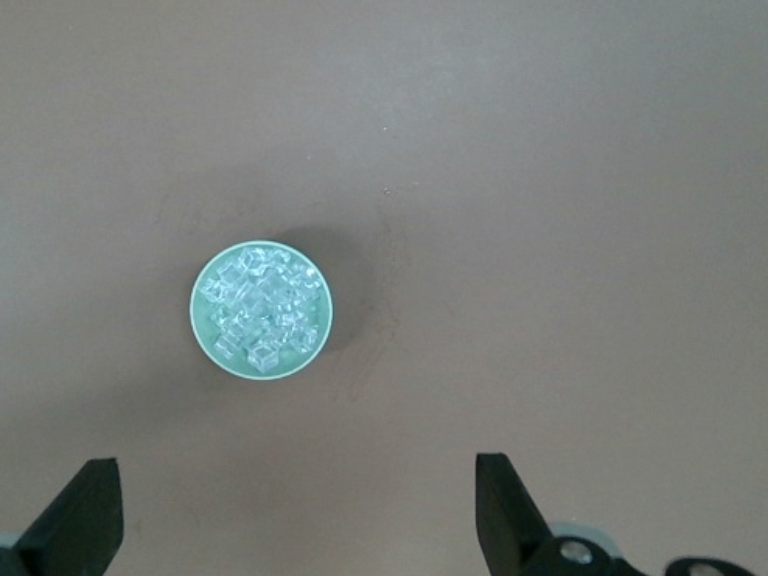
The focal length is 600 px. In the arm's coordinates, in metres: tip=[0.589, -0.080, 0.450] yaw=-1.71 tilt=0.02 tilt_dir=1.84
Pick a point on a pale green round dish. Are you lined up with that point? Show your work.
Pale green round dish: at (237, 365)
Where the gripper would land: (332, 250)
Gap right in the picture ≈ -0.093 m
Gap up in the picture ≈ -0.104 m
Picture right, in the arm's axes = (cos(yaw), sin(yaw)) = (cos(-1.71), sin(-1.71)) = (-0.139, -0.990)
Picture up, in the arm's axes = (-sin(yaw), cos(yaw)) = (0.990, -0.139)
Move = gap right × picture right + gap up × picture up = -0.093 × (-0.139, -0.990) + (-0.104) × (0.990, -0.139) = (-0.090, 0.107) m
Target = tip + move = (0.589, -0.080) + (-0.090, 0.107) = (0.499, 0.027) m
Length of the move = √((-0.090)² + 0.107²) = 0.140 m
Lined up (within 0.02 m)? 0.140 ≥ 0.02, so no
